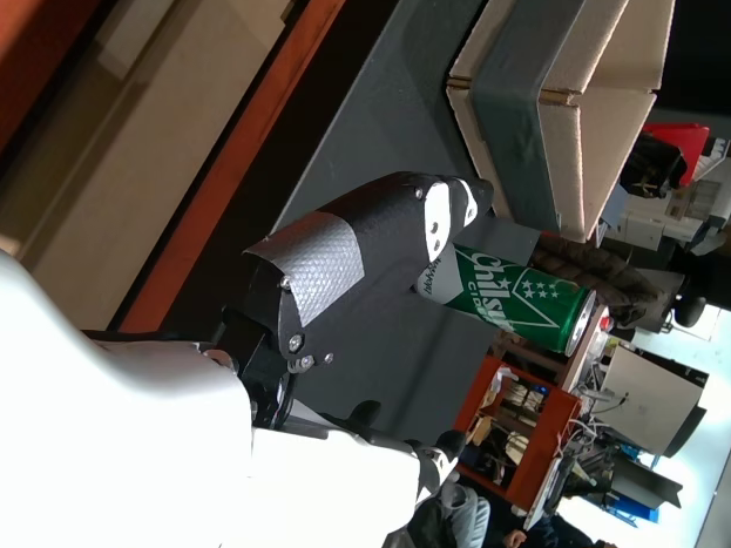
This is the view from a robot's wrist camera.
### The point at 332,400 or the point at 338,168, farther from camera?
The point at 332,400.

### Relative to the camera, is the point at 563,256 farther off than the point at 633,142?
Yep.

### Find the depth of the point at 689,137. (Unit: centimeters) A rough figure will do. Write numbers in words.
One hundred seventy-five centimetres.

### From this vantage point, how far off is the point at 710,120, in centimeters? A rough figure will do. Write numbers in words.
Two hundred sixty-five centimetres.

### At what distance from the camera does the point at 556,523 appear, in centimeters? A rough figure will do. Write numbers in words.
Two hundred seventy-seven centimetres.

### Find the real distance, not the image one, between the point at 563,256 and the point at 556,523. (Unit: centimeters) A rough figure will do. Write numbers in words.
One hundred sixty-eight centimetres.

